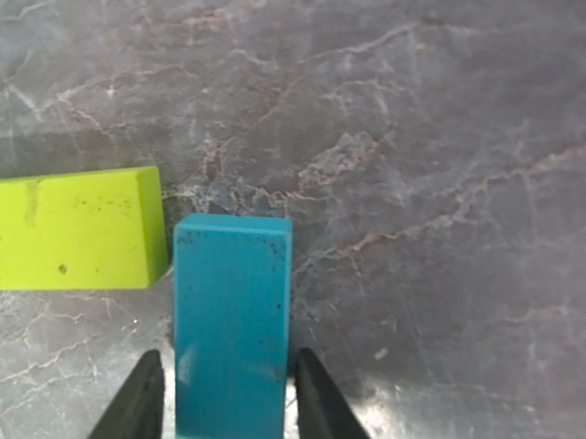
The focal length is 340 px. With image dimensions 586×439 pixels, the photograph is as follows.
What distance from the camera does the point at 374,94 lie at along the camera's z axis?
0.298ft

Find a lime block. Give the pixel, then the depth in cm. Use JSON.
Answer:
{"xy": [57, 231], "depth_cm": 8.3}

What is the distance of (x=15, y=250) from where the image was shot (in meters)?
0.084

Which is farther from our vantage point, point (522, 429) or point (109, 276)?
point (522, 429)

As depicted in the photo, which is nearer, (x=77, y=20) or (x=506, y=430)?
(x=77, y=20)

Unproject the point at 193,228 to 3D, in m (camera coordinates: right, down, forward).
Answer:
(-0.025, 0.002, 0.081)

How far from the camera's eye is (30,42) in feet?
0.285

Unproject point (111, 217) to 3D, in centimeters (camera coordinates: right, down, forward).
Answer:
(-4.7, 0.0, 8.2)

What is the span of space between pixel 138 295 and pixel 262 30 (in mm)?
82

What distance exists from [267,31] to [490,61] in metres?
0.055

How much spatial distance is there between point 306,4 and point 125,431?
10.0cm

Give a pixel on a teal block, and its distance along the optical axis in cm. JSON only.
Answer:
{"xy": [231, 310], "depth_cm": 8.4}

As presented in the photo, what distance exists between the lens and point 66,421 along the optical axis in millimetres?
111

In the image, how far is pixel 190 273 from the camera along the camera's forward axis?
82mm

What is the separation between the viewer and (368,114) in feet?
0.301

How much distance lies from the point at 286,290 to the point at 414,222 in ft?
0.128

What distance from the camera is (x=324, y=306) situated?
0.102m

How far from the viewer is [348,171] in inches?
3.73
